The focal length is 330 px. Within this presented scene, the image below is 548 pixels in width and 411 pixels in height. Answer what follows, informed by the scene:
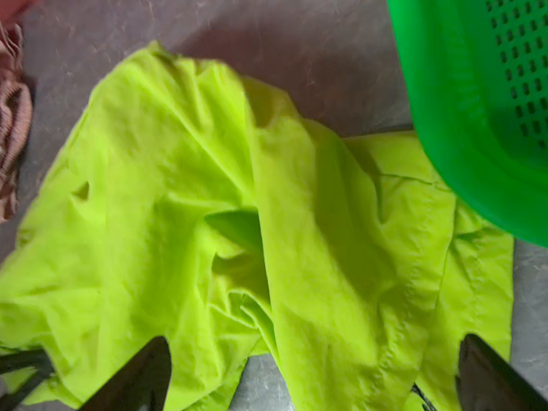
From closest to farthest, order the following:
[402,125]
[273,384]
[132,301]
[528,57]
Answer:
[528,57]
[402,125]
[132,301]
[273,384]

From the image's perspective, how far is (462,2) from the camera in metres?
0.20

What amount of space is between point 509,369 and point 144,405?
87 millimetres

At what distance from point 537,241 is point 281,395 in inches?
8.81

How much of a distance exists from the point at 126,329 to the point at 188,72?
0.17 metres

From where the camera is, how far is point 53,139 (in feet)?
1.61

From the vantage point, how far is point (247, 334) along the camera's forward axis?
0.820 ft

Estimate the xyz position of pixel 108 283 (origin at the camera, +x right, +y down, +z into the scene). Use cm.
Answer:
(-11.5, 5.0, 25.9)

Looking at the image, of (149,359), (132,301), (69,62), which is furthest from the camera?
(69,62)

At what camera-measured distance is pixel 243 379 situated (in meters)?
0.30

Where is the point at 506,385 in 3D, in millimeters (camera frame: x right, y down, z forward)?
(50, 35, 69)

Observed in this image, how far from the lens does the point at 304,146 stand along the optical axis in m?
0.19

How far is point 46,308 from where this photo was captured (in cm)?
32.2

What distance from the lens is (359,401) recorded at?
199mm

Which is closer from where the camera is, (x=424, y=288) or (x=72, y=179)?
(x=424, y=288)

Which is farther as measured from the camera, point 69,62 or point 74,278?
point 69,62

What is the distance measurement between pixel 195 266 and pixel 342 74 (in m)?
0.18

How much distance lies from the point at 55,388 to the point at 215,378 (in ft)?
0.57

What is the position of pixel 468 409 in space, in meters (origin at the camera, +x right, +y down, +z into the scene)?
(0.051, 0.049, 0.087)

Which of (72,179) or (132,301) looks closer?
(132,301)

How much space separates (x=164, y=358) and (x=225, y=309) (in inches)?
5.19

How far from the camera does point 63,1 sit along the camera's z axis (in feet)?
1.65

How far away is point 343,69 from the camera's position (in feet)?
0.84
